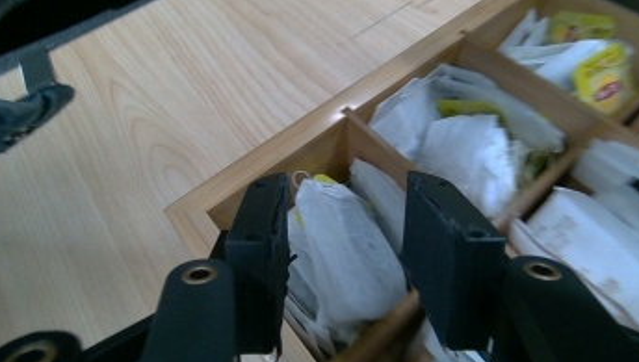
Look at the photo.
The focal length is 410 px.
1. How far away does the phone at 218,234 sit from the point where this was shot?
Phone not visible
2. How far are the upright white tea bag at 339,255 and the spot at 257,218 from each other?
72 millimeters
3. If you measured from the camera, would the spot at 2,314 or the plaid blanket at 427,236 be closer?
Not visible
